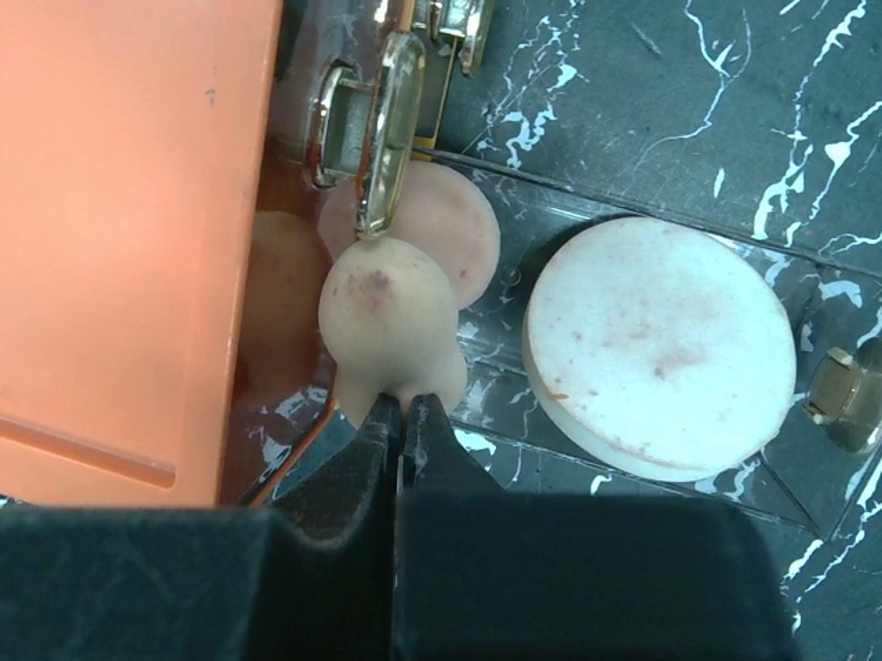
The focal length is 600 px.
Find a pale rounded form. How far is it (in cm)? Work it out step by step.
Location: (659, 347)
Edge pixels: (529, 307), (791, 394)
Apparent size = sqrt((791 - 529)**2 + (394 - 307)**2) = 276 px
Physical size ~ 8.6 cm
Distance from the camera = focal length * physical size / apparent size = 600 * 8.6 / 276 = 18.7 cm
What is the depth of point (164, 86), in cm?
8.9
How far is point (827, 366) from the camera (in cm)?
19.5
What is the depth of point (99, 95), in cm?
9.2
